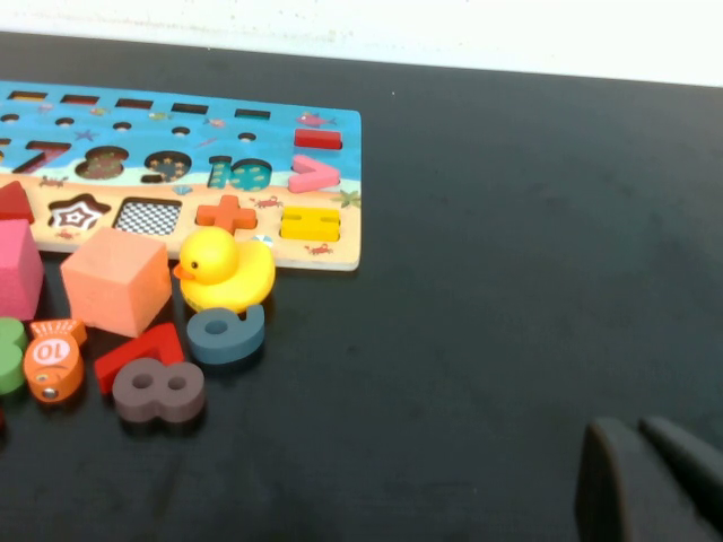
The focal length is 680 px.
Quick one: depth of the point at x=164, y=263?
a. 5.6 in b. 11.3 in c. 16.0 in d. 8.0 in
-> b.
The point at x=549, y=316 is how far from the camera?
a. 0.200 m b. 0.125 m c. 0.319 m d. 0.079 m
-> c.
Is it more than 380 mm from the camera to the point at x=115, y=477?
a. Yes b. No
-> b.
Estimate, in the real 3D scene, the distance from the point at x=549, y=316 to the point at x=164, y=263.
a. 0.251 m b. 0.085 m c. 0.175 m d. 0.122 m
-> c.
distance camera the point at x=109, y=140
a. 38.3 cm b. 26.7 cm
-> a.
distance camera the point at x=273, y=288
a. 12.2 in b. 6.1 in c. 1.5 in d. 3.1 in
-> a.
